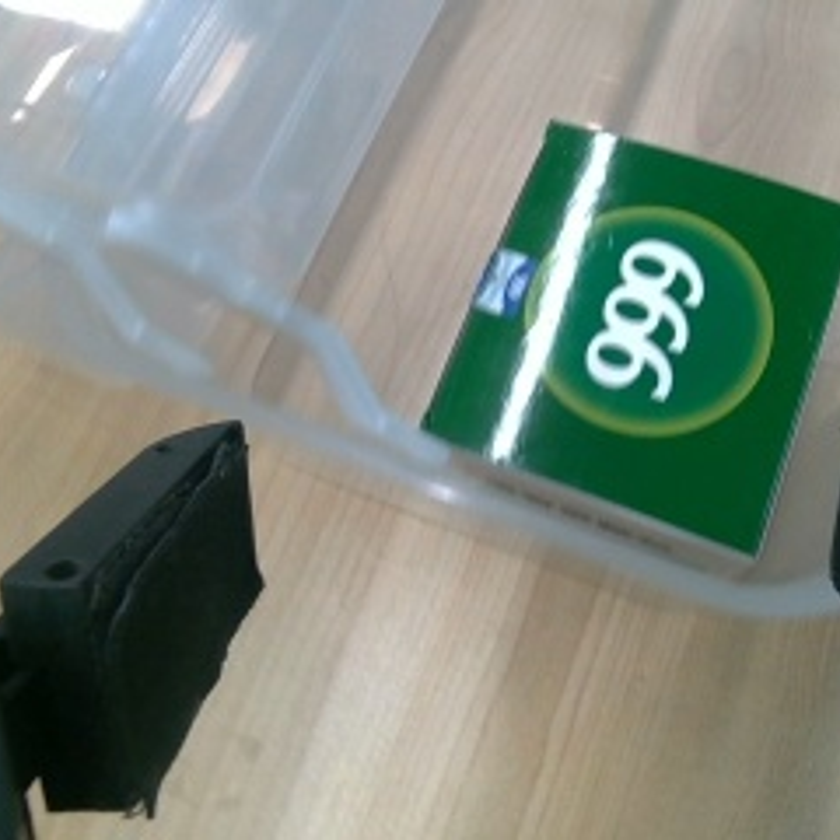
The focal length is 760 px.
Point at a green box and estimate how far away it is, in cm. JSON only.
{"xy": [628, 376], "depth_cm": 16.4}
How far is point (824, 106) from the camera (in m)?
0.270
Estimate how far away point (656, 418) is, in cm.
16.1
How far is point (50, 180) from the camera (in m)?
0.297
